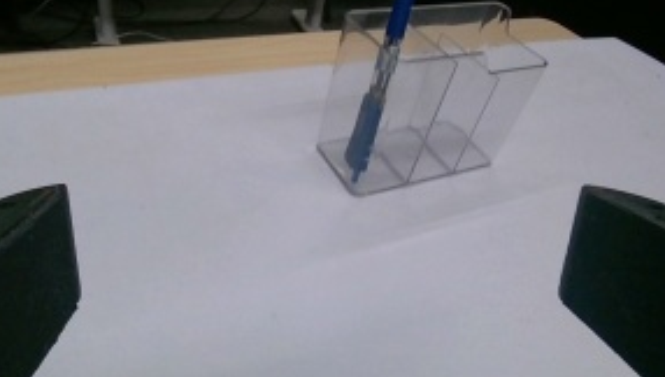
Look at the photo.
(1) How far from the camera would you say the point at (56,96) is? Round it.
Solution: 0.35 m
(2) What's the depth to the point at (387,89)? Round it.
Solution: 0.28 m
(3) If you measured from the camera, how much farther would the point at (108,43) be than the point at (282,91)? Round it.
Solution: 1.18 m
